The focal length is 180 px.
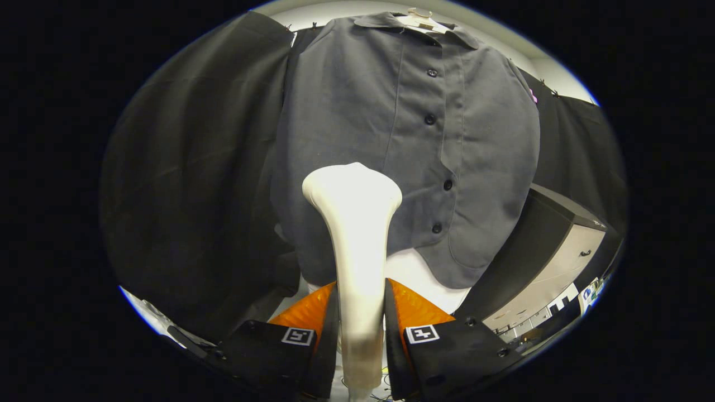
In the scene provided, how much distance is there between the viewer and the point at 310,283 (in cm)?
33.1

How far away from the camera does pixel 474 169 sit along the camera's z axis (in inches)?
9.55

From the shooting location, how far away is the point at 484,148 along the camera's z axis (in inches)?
9.06

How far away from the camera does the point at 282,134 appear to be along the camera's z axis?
24.1 centimetres

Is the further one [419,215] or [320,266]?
[320,266]

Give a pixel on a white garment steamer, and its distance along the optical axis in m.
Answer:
[357,245], 0.130 m

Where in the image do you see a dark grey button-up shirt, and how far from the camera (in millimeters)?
[413, 139], 243 millimeters

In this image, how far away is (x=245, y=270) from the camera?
31.46 inches

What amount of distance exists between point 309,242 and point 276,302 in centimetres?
120.8

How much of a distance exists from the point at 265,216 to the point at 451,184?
3.146 ft

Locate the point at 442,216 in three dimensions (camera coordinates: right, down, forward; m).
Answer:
(0.120, 0.015, 0.260)

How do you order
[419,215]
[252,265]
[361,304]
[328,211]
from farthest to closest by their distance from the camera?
1. [252,265]
2. [419,215]
3. [328,211]
4. [361,304]

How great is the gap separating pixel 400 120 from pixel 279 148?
19.4cm

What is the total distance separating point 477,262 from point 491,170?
0.190m

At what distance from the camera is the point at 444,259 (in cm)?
28.5

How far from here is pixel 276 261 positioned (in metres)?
1.027

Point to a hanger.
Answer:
(420, 19)

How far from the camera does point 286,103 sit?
0.215 meters

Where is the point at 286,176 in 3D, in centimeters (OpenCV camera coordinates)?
(-11.8, -5.6, 26.3)

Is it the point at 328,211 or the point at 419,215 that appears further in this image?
the point at 419,215
